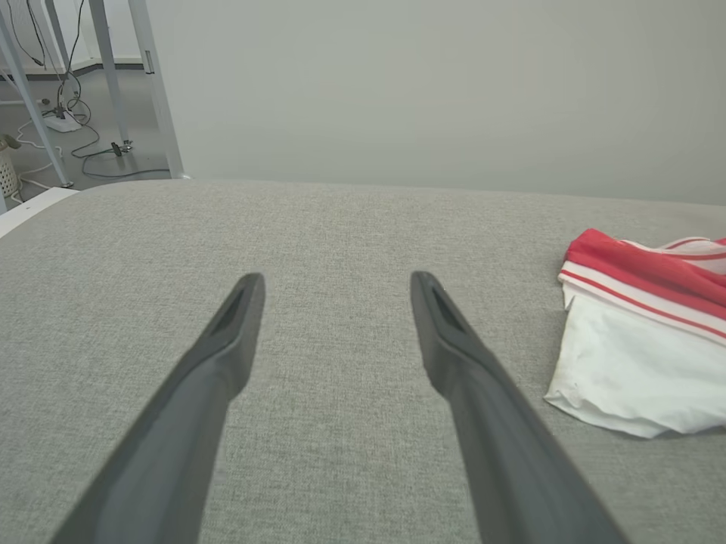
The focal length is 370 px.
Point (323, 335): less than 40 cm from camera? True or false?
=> true
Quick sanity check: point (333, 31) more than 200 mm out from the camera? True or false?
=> true
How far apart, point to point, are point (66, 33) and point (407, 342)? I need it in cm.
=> About 273.9 cm apart.
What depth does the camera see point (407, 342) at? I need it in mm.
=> The camera is 225 mm from point (407, 342).
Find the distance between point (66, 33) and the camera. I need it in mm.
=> Maybe 1829 mm.
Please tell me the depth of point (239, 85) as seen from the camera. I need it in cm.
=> 55.5 cm from the camera.
